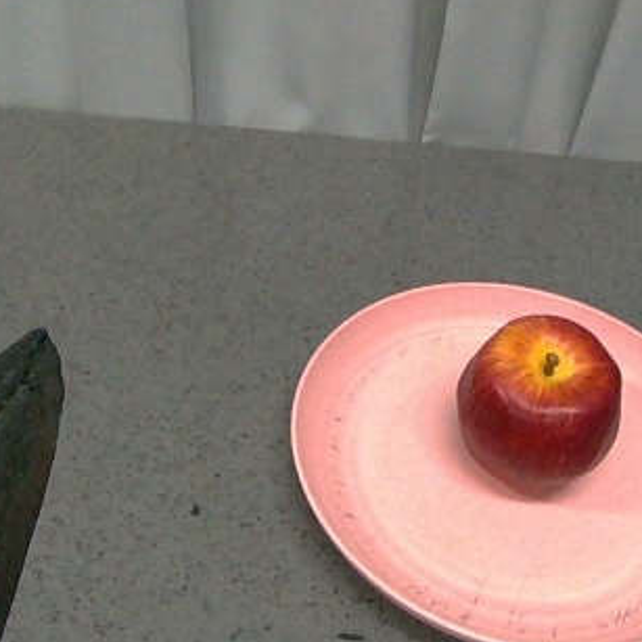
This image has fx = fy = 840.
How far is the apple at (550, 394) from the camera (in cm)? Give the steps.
Physical span ≈ 8.3 cm
Edges: (479, 465), (601, 344)
Span in pixels = √((601 - 479)² + (465 - 344)²) = 172 px
Depth = focal length · physical span / span in pixels = 840 · 8.3 / 172 = 40.5 cm
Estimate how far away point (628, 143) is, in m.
0.71
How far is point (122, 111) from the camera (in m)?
0.75
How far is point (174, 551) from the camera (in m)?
0.39
